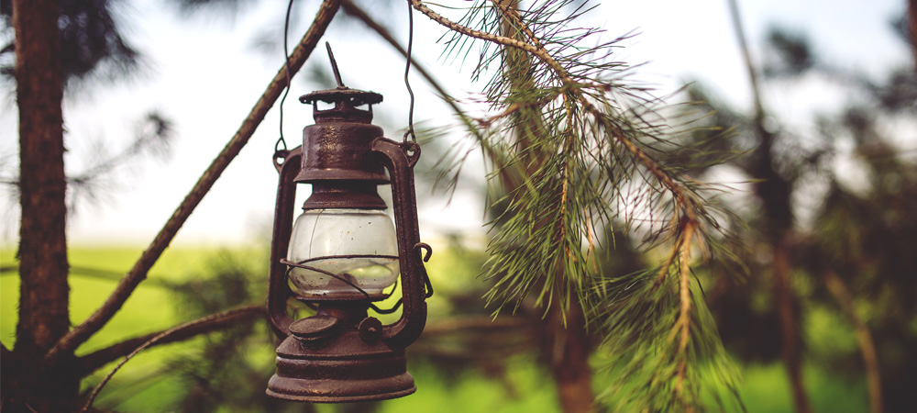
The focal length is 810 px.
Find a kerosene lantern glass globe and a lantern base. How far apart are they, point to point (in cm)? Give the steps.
Kerosene lantern glass globe: pixel (339, 245), depth ≈ 62.5 cm
Lantern base: pixel (339, 371), depth ≈ 59.5 cm
Difference across the image ≈ 9.1 cm
Depth difference = 62.5 − 59.5 = 3.0 cm
Straight-line distance = √(difference across the image² + depth difference²) = √(9.1² + 3.0²) = 9.6 cm
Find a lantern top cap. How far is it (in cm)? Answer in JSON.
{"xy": [341, 99], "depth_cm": 63.5}
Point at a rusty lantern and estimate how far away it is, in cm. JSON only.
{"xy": [347, 256], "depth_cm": 61.8}
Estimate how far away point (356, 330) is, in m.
0.624
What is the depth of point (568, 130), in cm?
55.2
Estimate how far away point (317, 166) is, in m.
0.623
